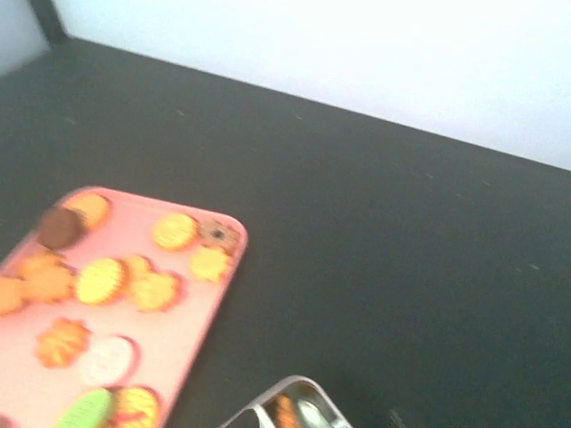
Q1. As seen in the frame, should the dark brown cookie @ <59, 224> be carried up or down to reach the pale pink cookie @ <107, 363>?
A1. down

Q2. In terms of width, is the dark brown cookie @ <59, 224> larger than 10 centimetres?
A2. No.

